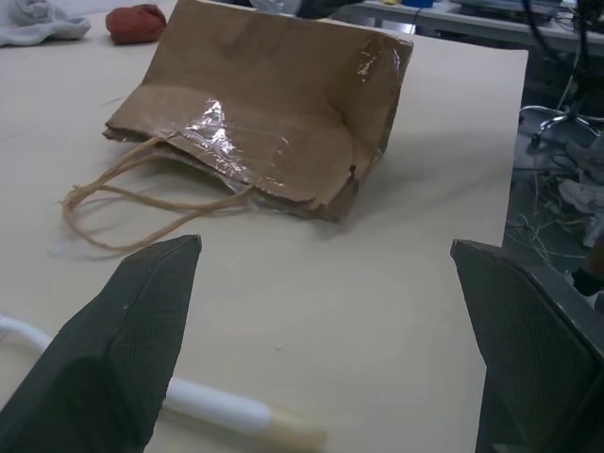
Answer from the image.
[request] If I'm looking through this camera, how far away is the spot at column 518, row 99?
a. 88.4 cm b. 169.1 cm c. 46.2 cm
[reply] c
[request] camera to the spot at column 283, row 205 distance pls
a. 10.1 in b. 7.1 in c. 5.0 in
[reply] a
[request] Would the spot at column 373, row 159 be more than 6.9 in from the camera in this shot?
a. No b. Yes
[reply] b
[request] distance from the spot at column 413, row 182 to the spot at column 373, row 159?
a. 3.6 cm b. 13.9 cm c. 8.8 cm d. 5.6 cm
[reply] d
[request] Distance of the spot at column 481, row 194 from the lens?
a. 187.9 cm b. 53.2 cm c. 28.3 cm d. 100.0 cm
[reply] c
